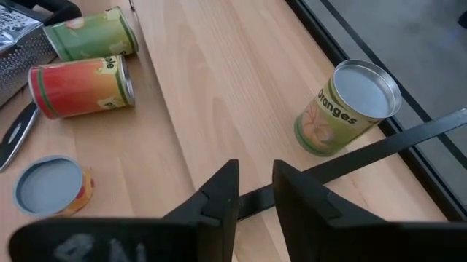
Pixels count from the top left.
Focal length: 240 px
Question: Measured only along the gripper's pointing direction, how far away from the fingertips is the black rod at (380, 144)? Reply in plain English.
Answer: The forward offset of the black rod at (380, 144) from the gripper's fingertips along the tool axis is 4.5 centimetres.

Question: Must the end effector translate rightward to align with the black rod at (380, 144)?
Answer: Yes.

